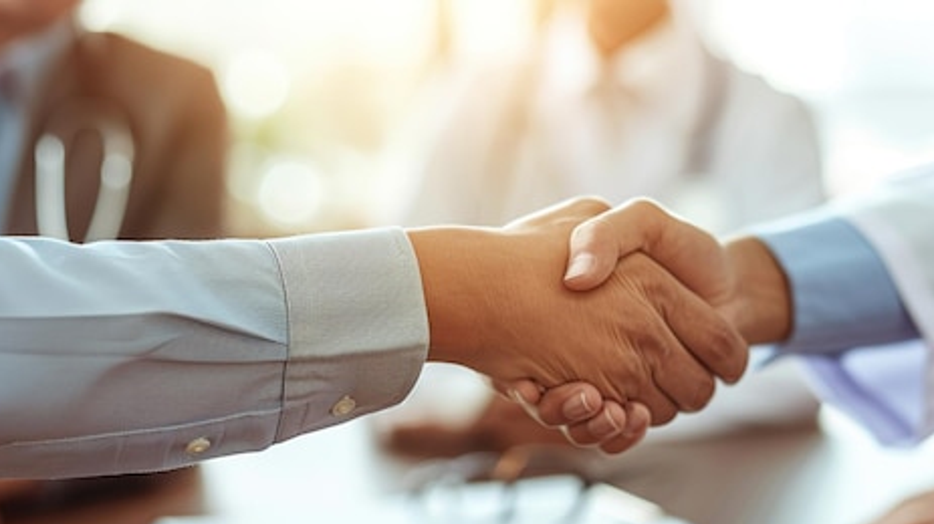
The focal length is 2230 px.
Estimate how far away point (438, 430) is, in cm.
168.0
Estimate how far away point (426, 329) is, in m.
1.104
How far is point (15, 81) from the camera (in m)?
1.850
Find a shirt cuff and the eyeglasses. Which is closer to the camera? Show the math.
Shirt cuff: pixel (349, 325), depth ≈ 108.3 cm
Eyeglasses: pixel (507, 488), depth ≈ 136.7 cm
Compare the depths: 108.3 < 136.7
Answer: shirt cuff
